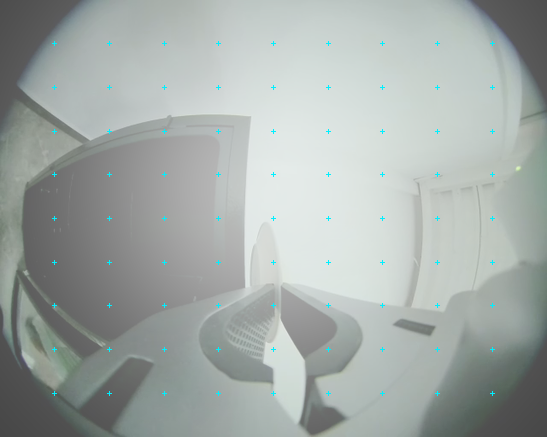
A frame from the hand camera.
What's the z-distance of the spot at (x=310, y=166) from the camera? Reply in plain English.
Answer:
As far as I can tell, the spot at (x=310, y=166) is 27.3 inches from the camera.
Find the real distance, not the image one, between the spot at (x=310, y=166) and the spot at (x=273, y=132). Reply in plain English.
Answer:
In the real scene, the spot at (x=310, y=166) and the spot at (x=273, y=132) are separated by 11.1 inches, point to point.
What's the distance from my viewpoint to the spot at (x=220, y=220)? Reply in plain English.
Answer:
In this image, the depth of the spot at (x=220, y=220) is roughly 4.9 inches.
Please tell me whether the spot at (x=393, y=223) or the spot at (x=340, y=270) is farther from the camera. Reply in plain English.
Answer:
In terms of distance to the camera, between the spot at (x=393, y=223) and the spot at (x=340, y=270) the larger belongs to the spot at (x=393, y=223).
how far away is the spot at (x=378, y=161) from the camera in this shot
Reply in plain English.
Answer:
As far as I can tell, the spot at (x=378, y=161) is 29.0 inches from the camera.
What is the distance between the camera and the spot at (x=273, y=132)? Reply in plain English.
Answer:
From where the picture was taken, the spot at (x=273, y=132) is about 21.6 inches away.
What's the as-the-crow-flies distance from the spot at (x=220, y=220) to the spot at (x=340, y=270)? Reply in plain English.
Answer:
Straight-line distance, the spot at (x=220, y=220) to the spot at (x=340, y=270): 32.2 inches.
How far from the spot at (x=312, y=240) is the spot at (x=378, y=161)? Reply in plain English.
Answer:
The spot at (x=312, y=240) lies at a distance from the spot at (x=378, y=161) of about 29.7 inches.
